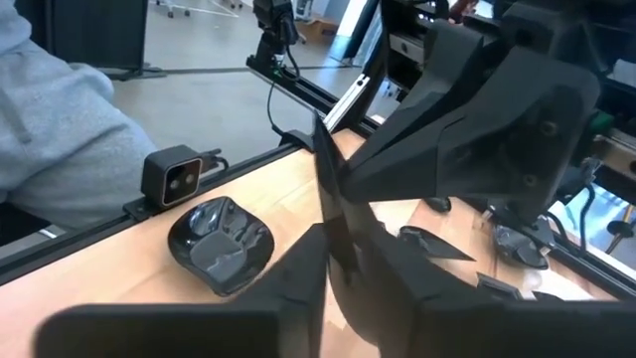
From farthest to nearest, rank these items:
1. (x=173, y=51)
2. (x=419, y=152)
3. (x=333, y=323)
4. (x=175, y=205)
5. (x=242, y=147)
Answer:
1. (x=173, y=51)
2. (x=242, y=147)
3. (x=175, y=205)
4. (x=333, y=323)
5. (x=419, y=152)

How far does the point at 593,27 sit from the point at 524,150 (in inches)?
1.78

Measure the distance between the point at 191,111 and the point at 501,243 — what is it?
6.836 ft

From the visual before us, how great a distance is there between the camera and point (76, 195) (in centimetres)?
48.8

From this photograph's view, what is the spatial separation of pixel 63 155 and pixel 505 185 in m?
0.549

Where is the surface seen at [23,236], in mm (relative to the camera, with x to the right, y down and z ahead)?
(-457, 84, 501)

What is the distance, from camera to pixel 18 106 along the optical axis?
1.385 feet

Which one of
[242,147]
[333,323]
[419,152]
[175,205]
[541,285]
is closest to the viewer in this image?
[419,152]

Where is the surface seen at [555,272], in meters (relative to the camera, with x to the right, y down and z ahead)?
(0.383, 0.144, 0.510)

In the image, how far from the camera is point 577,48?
11.5 cm

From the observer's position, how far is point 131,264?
0.252 metres

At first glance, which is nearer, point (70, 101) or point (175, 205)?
point (175, 205)

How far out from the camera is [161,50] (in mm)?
2800

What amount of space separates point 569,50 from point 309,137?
43.6 centimetres

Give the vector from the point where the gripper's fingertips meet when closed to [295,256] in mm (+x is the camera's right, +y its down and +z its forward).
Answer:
(-15, -1, -31)

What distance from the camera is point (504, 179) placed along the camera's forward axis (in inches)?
5.15

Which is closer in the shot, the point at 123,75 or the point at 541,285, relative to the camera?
the point at 541,285

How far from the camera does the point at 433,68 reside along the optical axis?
0.433 ft

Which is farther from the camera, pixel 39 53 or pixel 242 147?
pixel 242 147

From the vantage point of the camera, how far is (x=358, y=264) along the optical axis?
0.106 meters

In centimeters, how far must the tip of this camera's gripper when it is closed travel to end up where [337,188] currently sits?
1.7

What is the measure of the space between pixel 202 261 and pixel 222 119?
2.106 metres

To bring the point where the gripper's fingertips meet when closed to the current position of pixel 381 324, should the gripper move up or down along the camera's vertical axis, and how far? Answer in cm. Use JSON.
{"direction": "down", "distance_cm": 1.8}

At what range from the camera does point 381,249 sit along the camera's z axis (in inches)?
3.30

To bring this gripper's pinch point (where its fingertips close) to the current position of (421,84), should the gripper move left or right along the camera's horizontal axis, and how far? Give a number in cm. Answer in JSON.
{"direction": "right", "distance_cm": 3.3}

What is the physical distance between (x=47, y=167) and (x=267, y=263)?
37.7cm

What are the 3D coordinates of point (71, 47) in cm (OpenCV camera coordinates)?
(-144.1, -79.8, 188.4)
